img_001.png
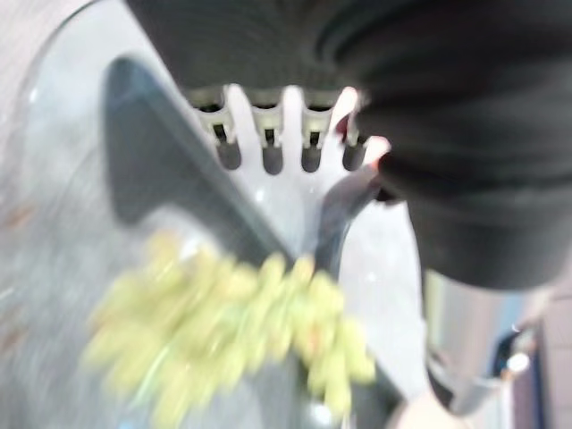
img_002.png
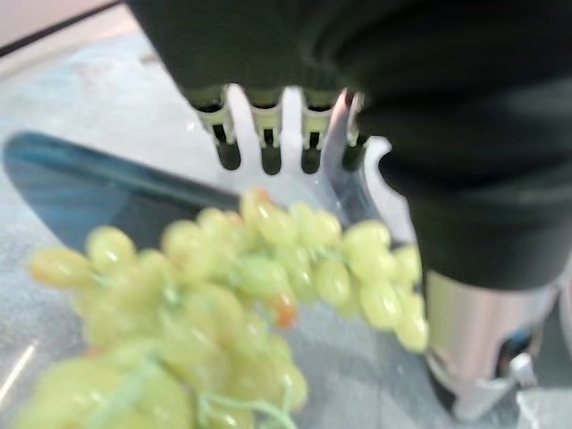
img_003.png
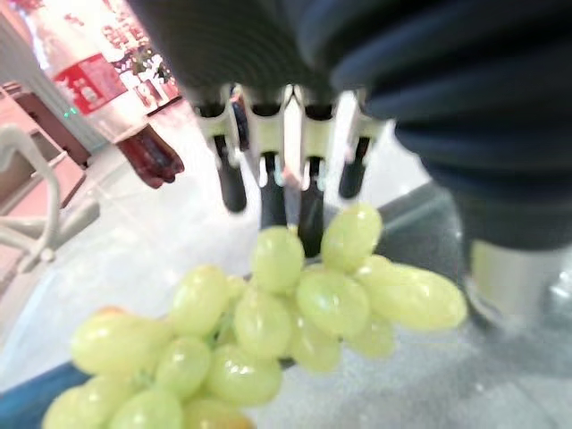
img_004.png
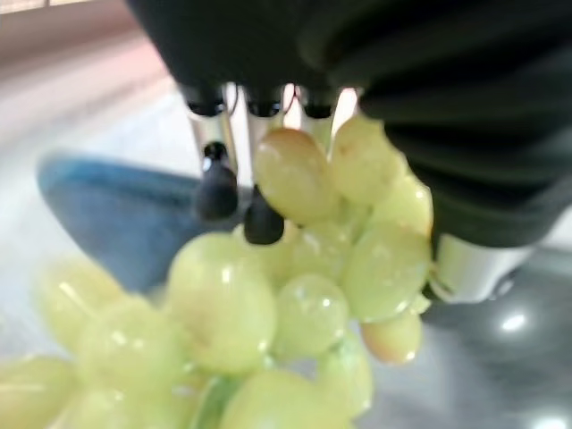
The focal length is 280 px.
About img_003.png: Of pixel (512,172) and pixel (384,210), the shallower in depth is pixel (512,172).
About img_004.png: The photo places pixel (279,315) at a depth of 3.5 inches.
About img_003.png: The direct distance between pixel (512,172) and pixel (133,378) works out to 4.6 inches.
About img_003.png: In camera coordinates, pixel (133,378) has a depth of 3.5 inches.
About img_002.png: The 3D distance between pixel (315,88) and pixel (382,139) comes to 1.3 inches.
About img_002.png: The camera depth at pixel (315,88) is 3.2 inches.
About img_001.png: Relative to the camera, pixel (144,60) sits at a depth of 13.3 inches.
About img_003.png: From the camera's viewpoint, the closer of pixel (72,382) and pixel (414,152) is pixel (414,152).
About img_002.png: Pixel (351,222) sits 9.9 inches from the camera.
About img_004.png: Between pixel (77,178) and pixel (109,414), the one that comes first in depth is pixel (109,414).
